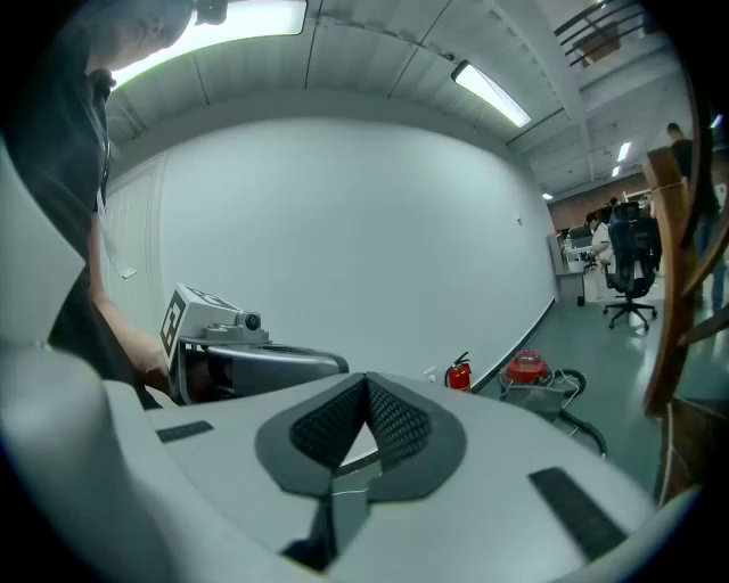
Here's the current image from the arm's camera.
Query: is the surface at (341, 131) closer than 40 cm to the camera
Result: no
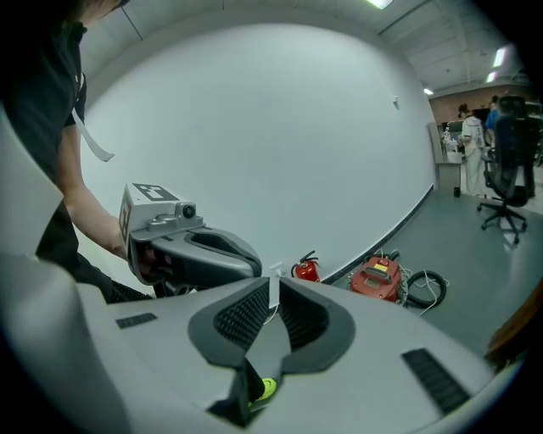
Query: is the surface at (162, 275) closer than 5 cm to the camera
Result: no
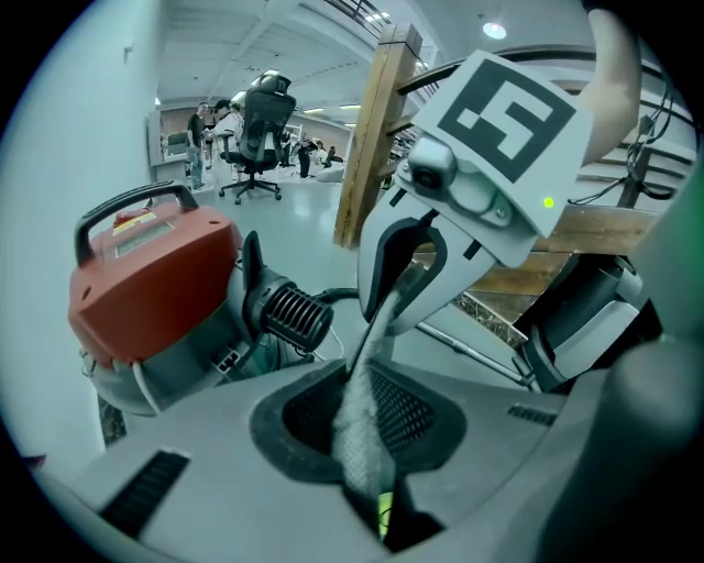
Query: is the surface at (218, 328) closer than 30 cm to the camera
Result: yes
